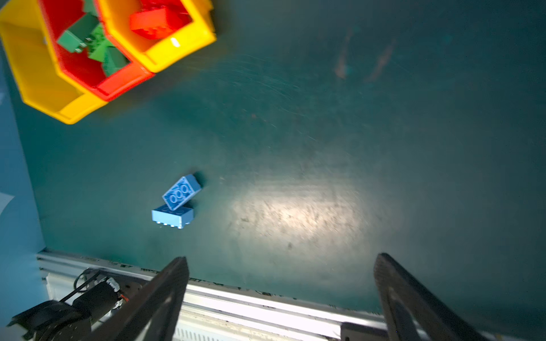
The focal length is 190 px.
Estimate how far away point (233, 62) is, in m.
0.288
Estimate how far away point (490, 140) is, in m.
0.211
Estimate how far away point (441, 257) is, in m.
0.243
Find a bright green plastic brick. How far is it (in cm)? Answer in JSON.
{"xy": [99, 43], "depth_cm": 29.8}
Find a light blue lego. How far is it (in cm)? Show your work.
Location: (186, 187)
Edges: (166, 204), (196, 179)
Size in pixels = sqrt((196 - 166)^2 + (204 - 179)^2) = 39 px
Real size ≈ 7.2 cm
Distance = focal length * real size / size in pixels = 190 * 7.2 / 39 = 35.1 cm
